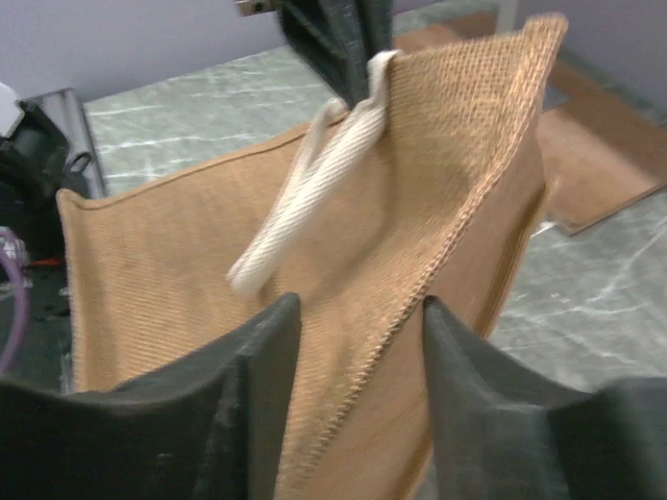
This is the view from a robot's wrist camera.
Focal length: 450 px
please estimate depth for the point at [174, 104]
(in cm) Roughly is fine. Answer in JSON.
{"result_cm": 66}
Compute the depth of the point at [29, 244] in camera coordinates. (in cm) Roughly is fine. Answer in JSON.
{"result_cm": 47}
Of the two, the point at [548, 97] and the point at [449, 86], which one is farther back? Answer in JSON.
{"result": "point at [548, 97]"}
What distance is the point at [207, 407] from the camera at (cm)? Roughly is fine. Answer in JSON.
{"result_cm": 7}
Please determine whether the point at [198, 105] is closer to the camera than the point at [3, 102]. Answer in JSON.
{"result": false}
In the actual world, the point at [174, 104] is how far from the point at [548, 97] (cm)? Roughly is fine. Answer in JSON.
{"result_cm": 53}
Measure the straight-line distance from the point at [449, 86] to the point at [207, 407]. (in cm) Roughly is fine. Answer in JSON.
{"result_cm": 14}
